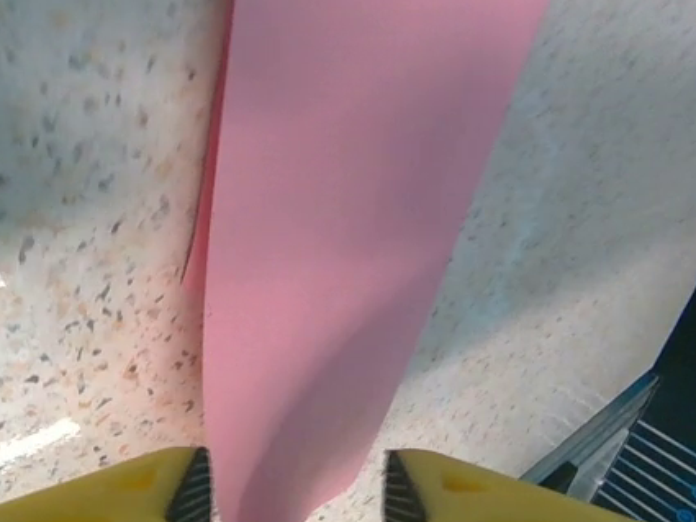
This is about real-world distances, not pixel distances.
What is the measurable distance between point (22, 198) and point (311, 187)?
0.069 m

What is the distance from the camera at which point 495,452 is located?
0.393m

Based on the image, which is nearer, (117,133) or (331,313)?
(117,133)

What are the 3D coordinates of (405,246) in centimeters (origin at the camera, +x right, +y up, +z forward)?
(1.7, 0.5, 19.6)

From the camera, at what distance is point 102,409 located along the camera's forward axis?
0.137 meters

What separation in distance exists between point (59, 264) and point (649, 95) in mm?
273

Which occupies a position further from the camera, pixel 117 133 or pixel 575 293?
pixel 575 293

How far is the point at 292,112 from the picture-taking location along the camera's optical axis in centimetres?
13.7

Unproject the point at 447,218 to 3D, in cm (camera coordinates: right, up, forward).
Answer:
(3.2, 1.4, 21.0)

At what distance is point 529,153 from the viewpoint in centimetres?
23.5

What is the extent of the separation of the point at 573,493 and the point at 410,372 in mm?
486

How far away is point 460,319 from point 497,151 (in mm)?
74

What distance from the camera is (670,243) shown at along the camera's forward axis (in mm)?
470

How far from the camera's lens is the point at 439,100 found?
0.175 metres

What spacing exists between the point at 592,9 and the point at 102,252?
0.182m

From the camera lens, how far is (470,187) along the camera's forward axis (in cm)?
21.1

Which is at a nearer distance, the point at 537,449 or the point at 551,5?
the point at 551,5

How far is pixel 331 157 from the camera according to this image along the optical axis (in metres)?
0.153

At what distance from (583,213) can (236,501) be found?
20.7 centimetres

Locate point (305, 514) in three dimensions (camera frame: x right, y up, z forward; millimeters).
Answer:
(-16, -91, 231)

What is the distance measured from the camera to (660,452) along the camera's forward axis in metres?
0.750

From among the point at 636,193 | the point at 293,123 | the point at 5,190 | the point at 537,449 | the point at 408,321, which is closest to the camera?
the point at 5,190

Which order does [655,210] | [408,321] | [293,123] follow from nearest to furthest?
1. [293,123]
2. [408,321]
3. [655,210]
